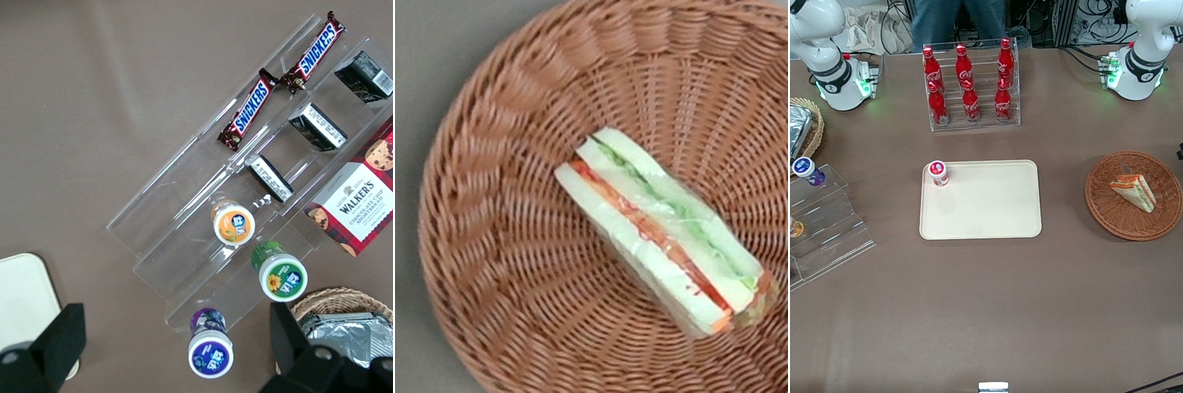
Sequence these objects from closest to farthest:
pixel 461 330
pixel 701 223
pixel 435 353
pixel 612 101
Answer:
pixel 701 223
pixel 461 330
pixel 612 101
pixel 435 353

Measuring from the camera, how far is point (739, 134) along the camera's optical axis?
400 millimetres

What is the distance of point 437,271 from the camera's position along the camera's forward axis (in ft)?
1.182

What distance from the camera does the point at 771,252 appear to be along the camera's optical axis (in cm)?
41.2

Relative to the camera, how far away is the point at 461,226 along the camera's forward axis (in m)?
0.371

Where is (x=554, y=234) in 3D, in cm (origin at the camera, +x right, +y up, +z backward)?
(-2.2, -2.5, -40.3)

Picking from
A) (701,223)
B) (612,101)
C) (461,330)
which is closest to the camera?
(701,223)

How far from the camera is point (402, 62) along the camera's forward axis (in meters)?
0.390

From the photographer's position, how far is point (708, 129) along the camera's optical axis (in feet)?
1.306

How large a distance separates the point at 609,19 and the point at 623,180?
8.9 centimetres

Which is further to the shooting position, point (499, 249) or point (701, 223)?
point (499, 249)

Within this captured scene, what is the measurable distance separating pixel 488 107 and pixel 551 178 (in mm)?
67

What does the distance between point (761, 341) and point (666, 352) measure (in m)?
0.069

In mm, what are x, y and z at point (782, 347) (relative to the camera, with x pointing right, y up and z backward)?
(133, -106, -414)

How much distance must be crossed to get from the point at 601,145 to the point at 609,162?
1.9 centimetres

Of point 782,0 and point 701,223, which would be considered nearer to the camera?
point 701,223

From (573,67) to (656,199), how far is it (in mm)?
99

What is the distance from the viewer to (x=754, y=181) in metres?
0.405

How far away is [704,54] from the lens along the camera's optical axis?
0.390 meters

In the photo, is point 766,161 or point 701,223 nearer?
point 701,223

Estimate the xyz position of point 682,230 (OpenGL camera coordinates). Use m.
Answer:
(0.048, -0.018, -0.323)

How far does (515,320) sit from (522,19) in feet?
0.620

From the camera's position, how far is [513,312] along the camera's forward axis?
40.9 cm
